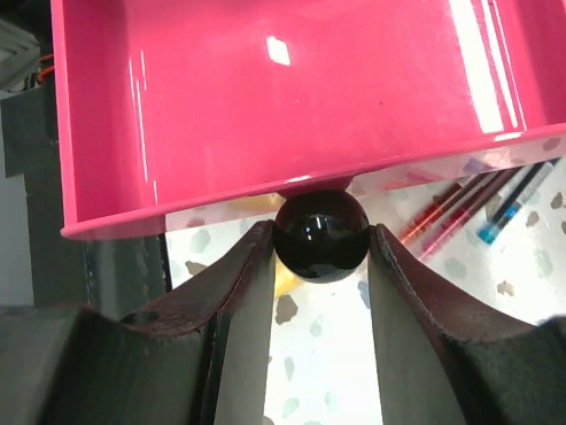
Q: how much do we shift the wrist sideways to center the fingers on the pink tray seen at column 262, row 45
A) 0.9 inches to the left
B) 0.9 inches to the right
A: A
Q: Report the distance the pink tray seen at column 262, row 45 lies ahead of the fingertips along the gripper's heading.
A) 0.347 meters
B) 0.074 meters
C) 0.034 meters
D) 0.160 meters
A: B
